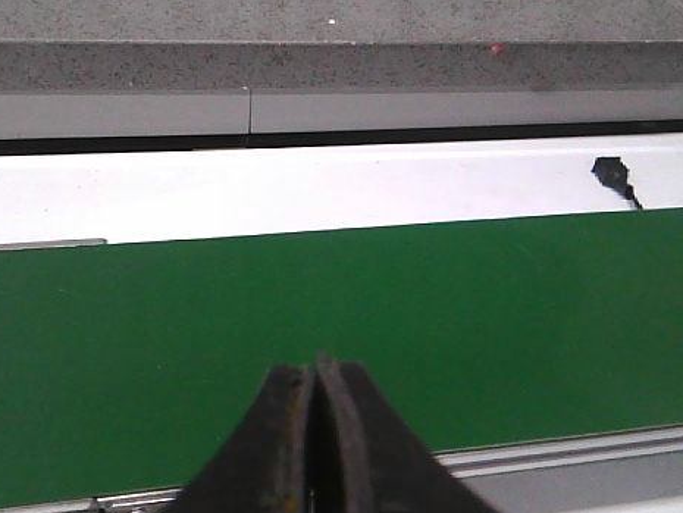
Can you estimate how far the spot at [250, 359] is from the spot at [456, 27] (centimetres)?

34.4

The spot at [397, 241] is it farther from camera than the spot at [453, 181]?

No.

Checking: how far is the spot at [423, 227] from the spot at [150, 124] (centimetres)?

25.3

